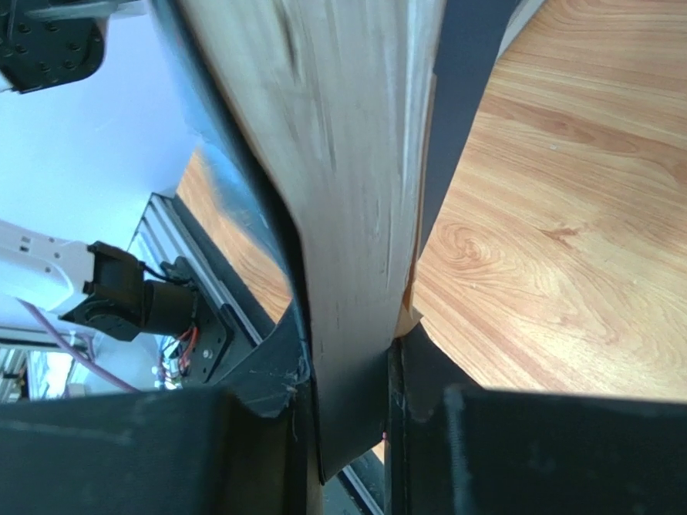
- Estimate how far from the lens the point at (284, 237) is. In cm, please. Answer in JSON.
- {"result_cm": 8.2}
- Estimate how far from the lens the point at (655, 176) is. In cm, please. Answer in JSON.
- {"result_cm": 26.6}
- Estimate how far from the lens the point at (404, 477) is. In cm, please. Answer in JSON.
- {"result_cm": 5.7}
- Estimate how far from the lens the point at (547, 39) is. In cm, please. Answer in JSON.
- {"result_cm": 33.8}
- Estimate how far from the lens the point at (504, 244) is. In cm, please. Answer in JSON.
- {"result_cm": 32.8}
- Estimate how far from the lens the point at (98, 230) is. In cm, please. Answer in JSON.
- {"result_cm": 84.7}
